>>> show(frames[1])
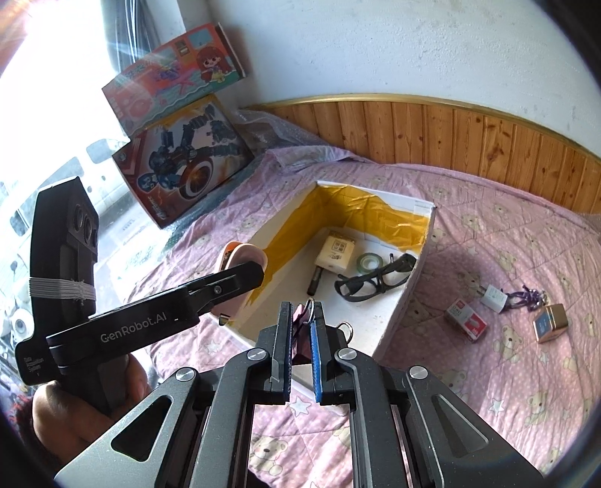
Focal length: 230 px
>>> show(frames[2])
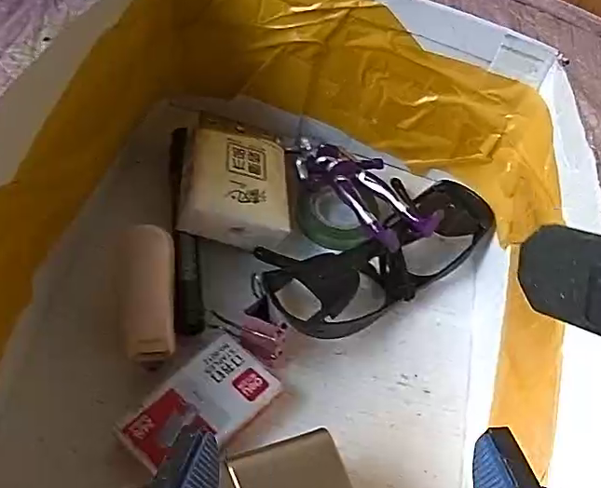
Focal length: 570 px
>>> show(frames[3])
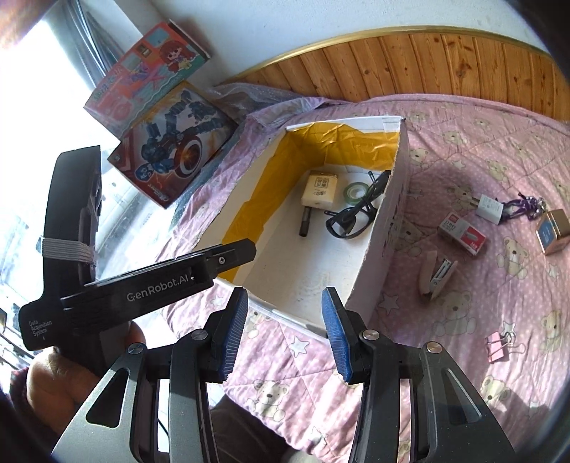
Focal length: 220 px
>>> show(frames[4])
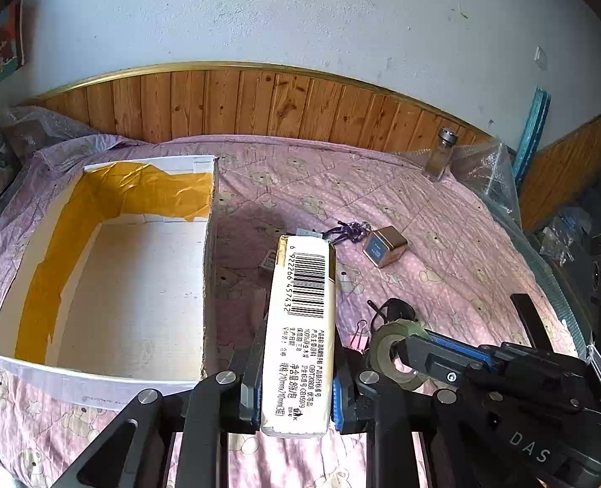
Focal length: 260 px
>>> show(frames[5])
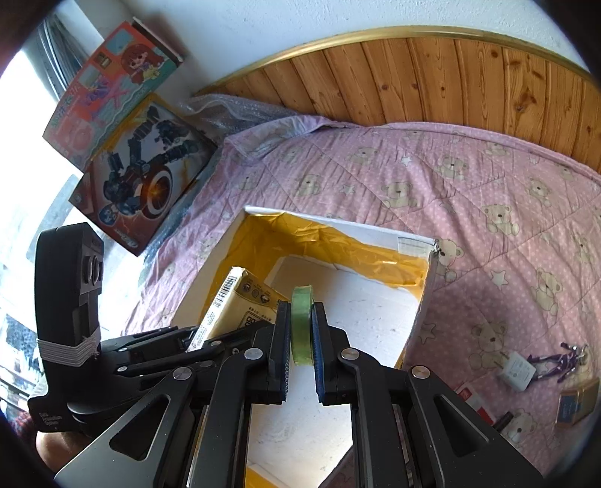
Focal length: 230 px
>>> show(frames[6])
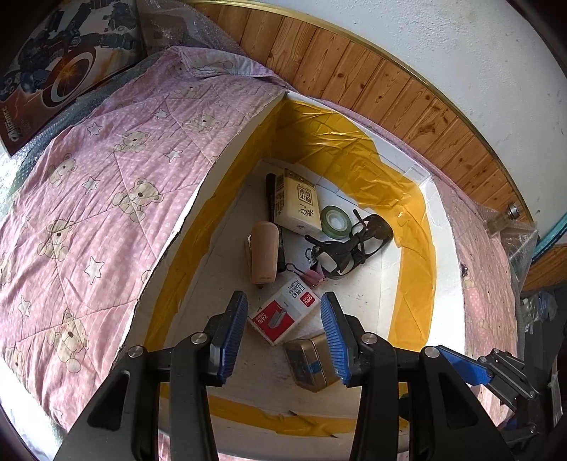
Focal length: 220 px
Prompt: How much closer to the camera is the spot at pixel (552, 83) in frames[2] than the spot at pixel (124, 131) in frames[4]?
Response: 29.1cm.

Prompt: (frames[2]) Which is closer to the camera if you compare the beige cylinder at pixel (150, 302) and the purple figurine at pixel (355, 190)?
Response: The beige cylinder.

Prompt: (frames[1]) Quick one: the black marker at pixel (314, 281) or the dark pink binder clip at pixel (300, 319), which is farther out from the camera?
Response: The black marker.

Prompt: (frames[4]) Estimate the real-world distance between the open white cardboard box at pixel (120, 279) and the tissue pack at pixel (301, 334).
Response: Approx. 33.0cm.

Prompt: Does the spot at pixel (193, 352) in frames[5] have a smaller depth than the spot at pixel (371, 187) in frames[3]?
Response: Yes.

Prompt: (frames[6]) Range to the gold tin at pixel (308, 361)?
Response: Approx. 15.2cm.

